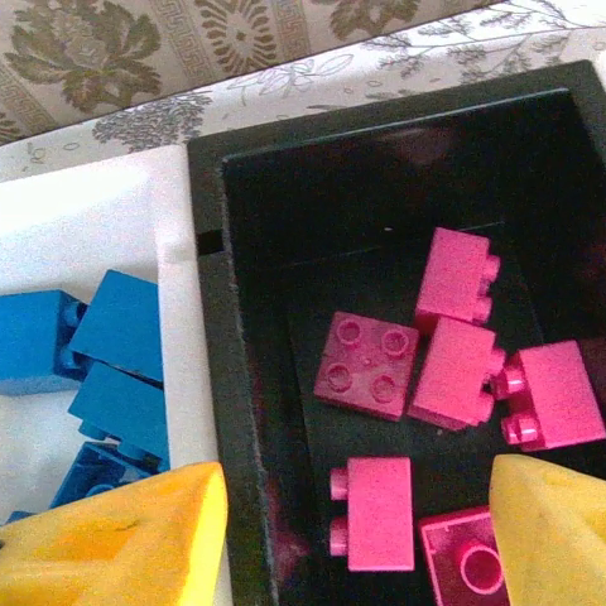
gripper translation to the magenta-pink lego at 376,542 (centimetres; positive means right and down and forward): (0.6, 5.5, 3.0)
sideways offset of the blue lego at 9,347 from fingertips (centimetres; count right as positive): -12.3
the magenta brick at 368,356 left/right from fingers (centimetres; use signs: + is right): 0.5
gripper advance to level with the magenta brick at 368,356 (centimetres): 7.8
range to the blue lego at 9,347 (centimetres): 17.3
